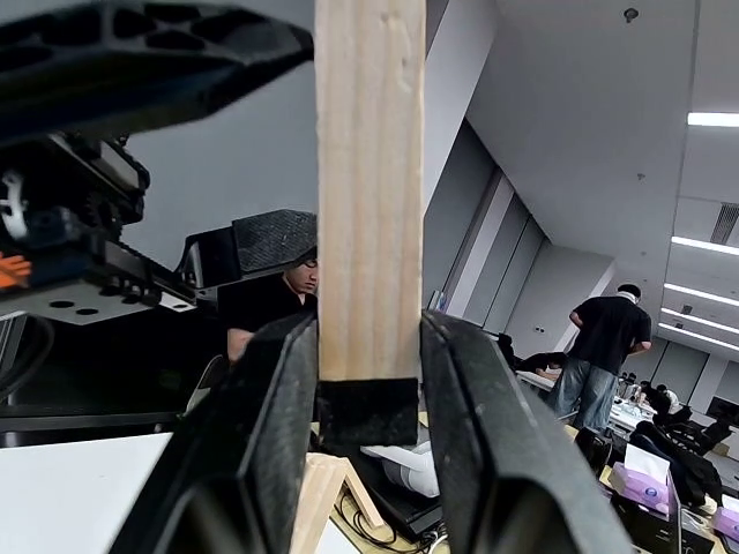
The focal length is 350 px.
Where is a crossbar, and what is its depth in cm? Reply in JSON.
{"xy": [370, 172], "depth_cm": 9.3}
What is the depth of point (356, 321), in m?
0.10
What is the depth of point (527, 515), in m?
0.05
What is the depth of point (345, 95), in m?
0.09
